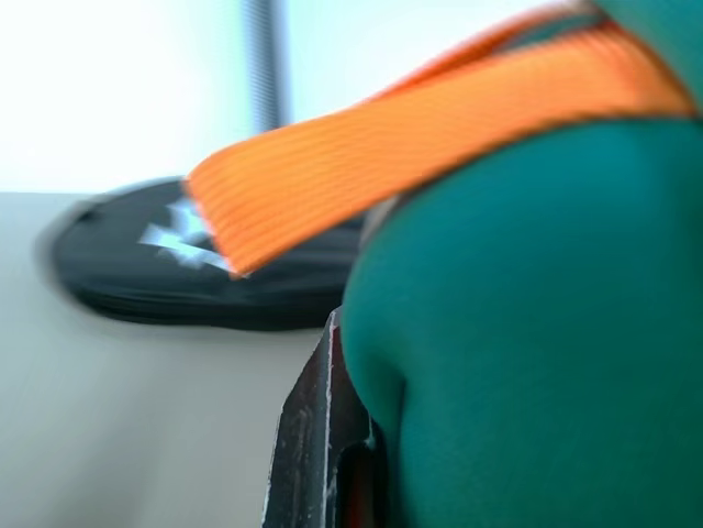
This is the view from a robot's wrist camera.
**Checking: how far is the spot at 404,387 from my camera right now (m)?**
0.063

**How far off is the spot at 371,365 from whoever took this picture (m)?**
0.064

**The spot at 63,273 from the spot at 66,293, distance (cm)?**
1.9

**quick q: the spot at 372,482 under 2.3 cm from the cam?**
No

